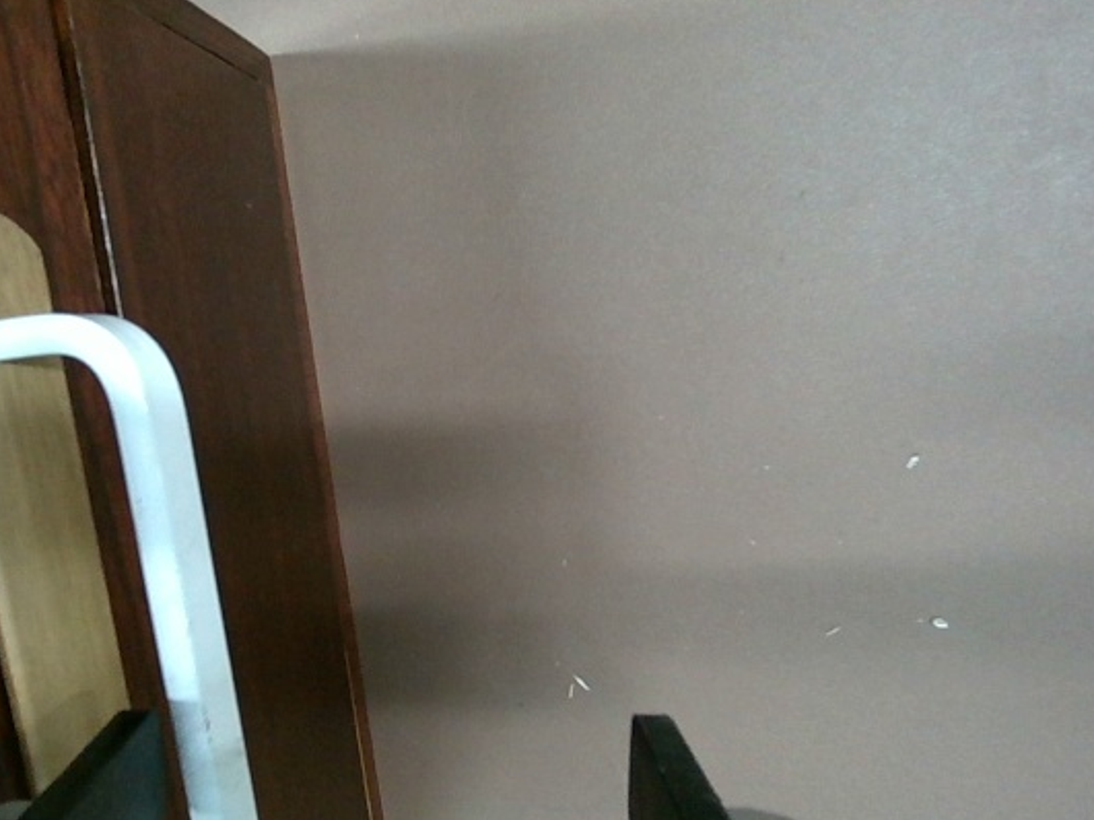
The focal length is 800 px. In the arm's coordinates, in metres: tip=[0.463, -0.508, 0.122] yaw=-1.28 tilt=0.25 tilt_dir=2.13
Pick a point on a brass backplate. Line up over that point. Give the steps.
Brass backplate: pixel (19, 551)
Where the gripper would land: (505, 569)
Gap right in the picture ≈ -0.062 m
Gap up in the picture ≈ 0.049 m
Picture right, in the arm's axes = (cos(yaw), sin(yaw)) = (cos(-1.28), sin(-1.28)) = (0.287, -0.958)
Picture up, in the arm's axes = (-sin(yaw), cos(yaw)) = (0.958, 0.287)
Move = gap right × picture right + gap up × picture up = -0.062 × (0.287, -0.958) + 0.049 × (0.958, 0.287) = (0.029, 0.073) m
Target = tip + move = (0.463, -0.508) + (0.029, 0.073) = (0.492, -0.435) m
Distance to move = √(0.029² + 0.073²) = 0.079 m
Lined up before the move (within 0.02 m)? 0.079 ≥ 0.02, so no
